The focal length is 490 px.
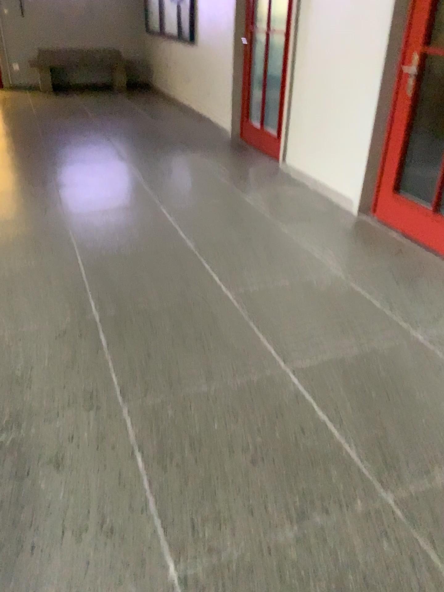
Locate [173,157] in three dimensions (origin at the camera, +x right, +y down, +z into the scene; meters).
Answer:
(-0.46, -1.29, 4.78)

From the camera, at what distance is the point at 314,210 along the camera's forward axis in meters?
3.63

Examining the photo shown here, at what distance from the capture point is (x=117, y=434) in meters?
1.72

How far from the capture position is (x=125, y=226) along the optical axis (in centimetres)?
330

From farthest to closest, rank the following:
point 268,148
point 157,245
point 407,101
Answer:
point 268,148, point 407,101, point 157,245

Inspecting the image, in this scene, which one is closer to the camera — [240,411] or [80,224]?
[240,411]

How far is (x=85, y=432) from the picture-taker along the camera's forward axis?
1.73m

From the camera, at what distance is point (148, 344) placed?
217 centimetres

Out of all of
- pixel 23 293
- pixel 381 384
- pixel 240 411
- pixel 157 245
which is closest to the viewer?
pixel 240 411

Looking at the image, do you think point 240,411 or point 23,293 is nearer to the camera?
point 240,411

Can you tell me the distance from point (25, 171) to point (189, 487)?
364 centimetres

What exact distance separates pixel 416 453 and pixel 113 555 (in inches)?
40.5

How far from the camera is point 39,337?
2.20 meters

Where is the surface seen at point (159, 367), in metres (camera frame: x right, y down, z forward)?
(-0.26, 0.32, 2.04)

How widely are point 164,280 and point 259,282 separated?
52 centimetres

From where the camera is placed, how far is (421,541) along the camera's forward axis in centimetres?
139

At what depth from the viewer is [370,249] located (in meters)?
3.08

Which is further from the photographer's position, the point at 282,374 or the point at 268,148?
the point at 268,148

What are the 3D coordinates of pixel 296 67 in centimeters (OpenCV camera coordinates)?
(63, -188, 415)

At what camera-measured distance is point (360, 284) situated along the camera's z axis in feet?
8.79

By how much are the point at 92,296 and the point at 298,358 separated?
111 centimetres

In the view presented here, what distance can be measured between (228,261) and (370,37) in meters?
1.78

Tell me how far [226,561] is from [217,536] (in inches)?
3.1
